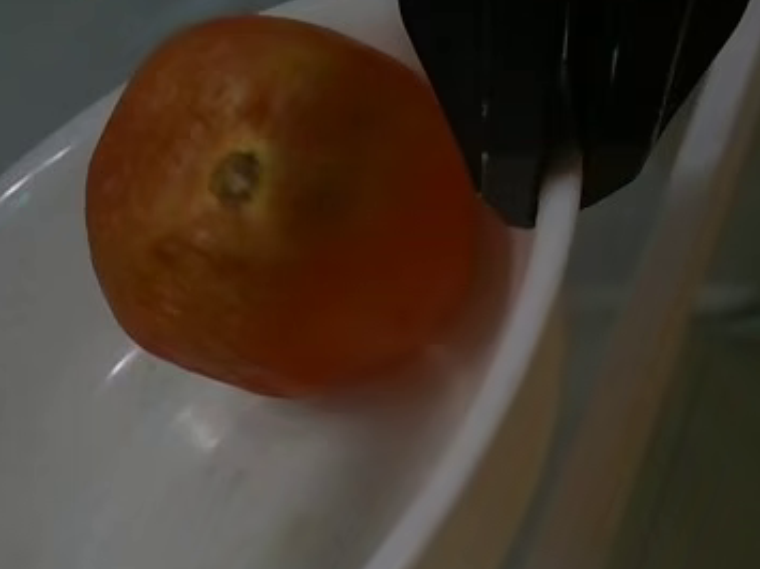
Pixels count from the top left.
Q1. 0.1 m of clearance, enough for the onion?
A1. yes

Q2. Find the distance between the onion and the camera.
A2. 0.118 m

